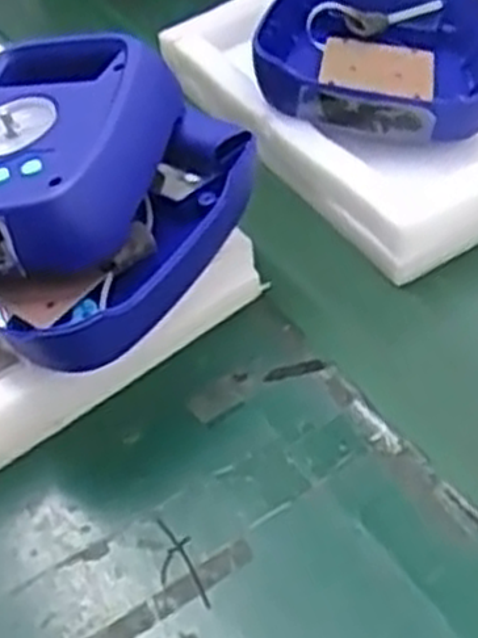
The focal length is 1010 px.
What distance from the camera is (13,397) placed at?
50.2 cm

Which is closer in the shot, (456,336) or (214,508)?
(214,508)

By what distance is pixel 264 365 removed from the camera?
552 mm

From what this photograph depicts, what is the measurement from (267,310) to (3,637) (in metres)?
0.223

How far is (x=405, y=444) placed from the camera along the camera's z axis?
0.515m

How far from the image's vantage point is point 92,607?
0.468 m

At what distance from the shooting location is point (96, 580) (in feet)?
1.565

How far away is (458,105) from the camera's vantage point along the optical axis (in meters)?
0.622

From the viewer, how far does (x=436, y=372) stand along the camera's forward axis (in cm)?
55.1

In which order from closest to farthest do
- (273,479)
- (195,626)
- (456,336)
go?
(195,626) → (273,479) → (456,336)

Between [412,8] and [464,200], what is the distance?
0.703 ft

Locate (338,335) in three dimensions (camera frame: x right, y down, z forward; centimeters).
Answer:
(5.5, 0.9, 56.3)

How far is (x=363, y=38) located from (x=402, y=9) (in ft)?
0.168

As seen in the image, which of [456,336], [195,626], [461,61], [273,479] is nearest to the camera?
[195,626]

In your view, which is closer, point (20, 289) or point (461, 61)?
point (20, 289)

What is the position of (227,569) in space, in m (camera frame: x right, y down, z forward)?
(-0.005, 0.115, 0.479)

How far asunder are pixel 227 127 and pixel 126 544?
22.9 centimetres

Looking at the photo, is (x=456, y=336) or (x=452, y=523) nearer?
(x=452, y=523)

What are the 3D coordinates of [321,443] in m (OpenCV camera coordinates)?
(0.042, 0.062, 0.519)

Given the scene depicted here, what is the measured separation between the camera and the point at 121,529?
495 mm

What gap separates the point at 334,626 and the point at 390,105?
0.316 m

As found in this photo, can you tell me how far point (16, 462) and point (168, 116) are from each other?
203 millimetres

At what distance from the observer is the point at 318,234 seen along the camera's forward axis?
62.0 cm
